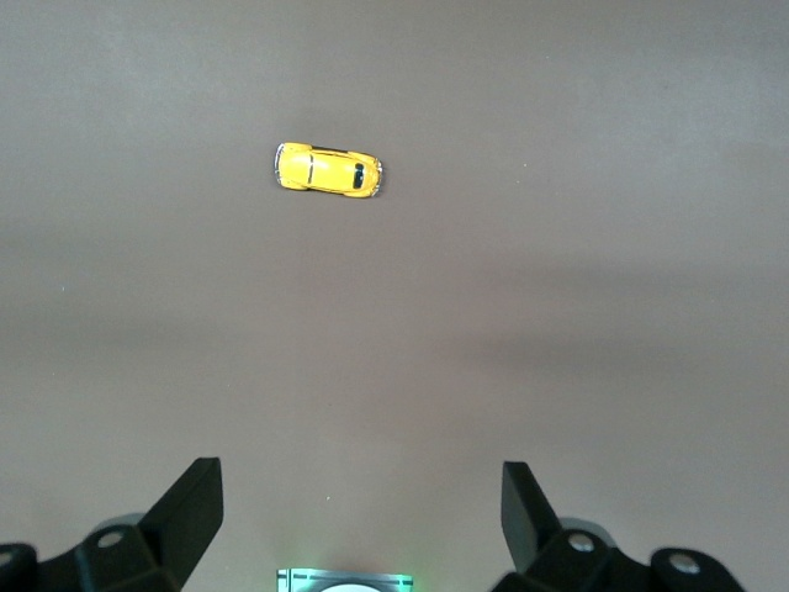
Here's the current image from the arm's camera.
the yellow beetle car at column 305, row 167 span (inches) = 4.5
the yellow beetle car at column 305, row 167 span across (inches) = 1.8
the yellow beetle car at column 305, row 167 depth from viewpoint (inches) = 19.4
